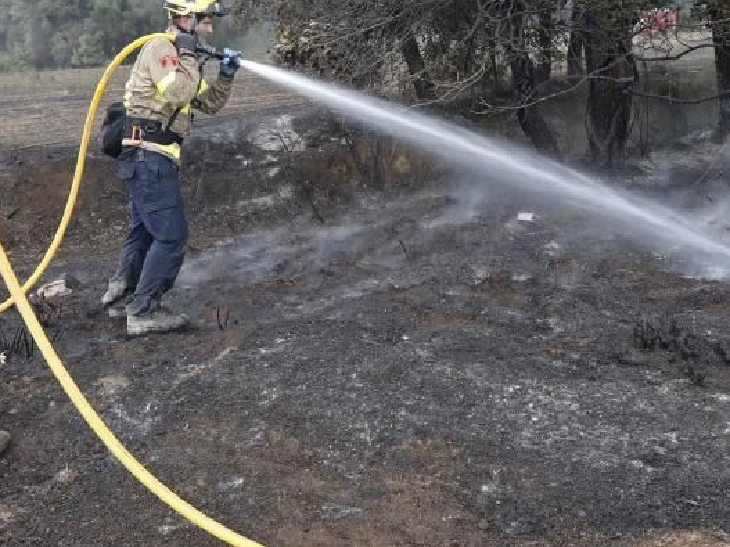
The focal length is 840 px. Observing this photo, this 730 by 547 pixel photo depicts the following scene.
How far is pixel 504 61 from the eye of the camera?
26.6ft

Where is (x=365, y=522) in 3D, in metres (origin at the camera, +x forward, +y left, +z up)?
(3.28, -0.01, -0.95)

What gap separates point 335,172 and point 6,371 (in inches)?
183

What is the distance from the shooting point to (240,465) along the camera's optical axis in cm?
378

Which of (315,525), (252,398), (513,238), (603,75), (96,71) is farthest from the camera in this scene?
(96,71)

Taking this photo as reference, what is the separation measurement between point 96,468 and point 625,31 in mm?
6134

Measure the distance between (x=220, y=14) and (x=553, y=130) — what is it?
5792 mm

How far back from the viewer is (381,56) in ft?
25.9

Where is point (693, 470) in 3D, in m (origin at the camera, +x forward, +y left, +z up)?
(3.37, -1.34, -0.80)

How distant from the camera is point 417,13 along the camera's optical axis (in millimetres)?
7675

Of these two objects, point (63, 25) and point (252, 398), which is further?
point (63, 25)

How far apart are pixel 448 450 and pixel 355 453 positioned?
1.35 ft

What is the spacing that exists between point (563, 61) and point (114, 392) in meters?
6.20

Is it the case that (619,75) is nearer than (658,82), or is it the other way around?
(619,75)

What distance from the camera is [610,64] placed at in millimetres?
7887

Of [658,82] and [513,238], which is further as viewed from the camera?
[658,82]

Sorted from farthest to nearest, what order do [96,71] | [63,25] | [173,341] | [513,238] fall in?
[63,25]
[96,71]
[513,238]
[173,341]

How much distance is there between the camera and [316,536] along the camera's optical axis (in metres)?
3.21

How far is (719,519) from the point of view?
303 cm

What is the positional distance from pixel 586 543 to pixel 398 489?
813 millimetres

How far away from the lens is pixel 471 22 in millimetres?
8311

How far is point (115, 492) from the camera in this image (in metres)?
3.66

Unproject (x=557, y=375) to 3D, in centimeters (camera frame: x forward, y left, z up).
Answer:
(433, -100, -53)
